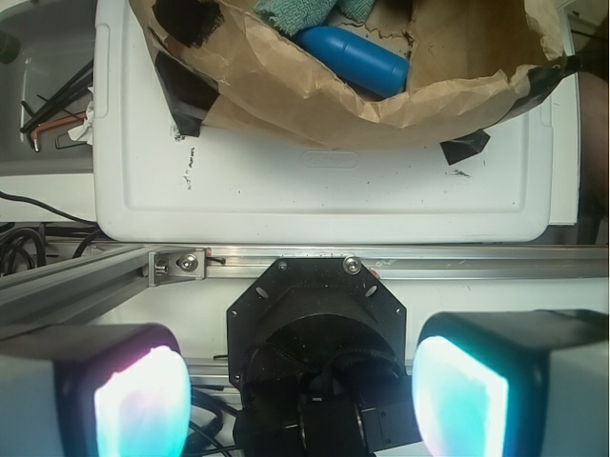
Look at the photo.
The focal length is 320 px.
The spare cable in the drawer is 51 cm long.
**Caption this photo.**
A robot's gripper hovers over a workspace with a black mount, metal rails and an open paper bag on a white lid.

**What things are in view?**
In view are a paper bag, a blue object, a teal cloth, a white plastic lid, metal rails, a black mount, cables, a grey tray and two glowing gripper fingers.

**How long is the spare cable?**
51 cm

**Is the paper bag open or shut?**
Open

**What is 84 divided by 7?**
84 divided by 7 is 12.

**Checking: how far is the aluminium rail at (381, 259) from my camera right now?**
29.4 cm, roughly.

